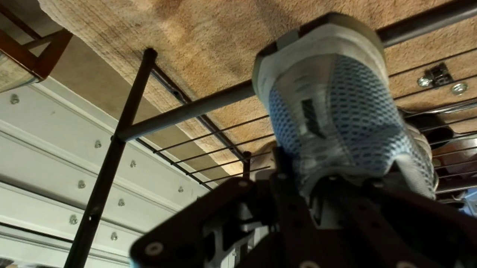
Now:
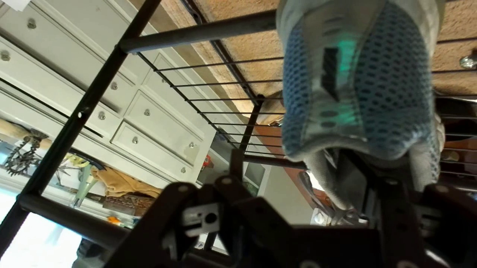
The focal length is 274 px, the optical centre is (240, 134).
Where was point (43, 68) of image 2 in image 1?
[1, 186]
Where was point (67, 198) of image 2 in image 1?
out of view
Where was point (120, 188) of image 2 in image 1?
out of view
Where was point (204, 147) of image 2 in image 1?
hidden
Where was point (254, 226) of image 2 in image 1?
on the gripper
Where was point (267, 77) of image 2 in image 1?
[253, 135]
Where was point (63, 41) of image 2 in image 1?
[20, 153]
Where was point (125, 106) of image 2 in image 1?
hidden
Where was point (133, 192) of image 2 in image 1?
out of view
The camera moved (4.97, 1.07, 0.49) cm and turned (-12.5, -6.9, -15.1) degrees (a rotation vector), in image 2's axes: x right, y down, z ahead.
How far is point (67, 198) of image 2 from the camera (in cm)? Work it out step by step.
In image 1: out of view, so can't triangulate
Depth ≈ 164.3 cm
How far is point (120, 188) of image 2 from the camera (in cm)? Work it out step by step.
In image 1: out of view, so can't triangulate
Depth ≈ 163.5 cm
